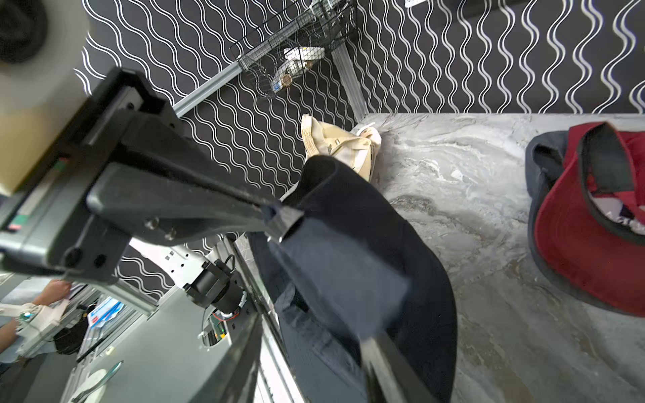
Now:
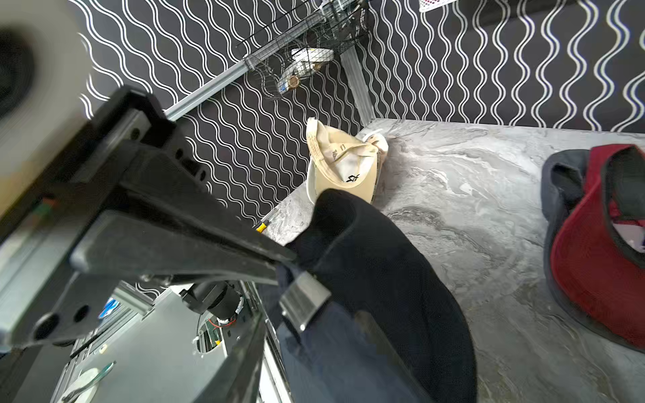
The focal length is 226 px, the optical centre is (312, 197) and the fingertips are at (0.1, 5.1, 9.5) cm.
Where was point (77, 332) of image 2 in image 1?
[98, 277]
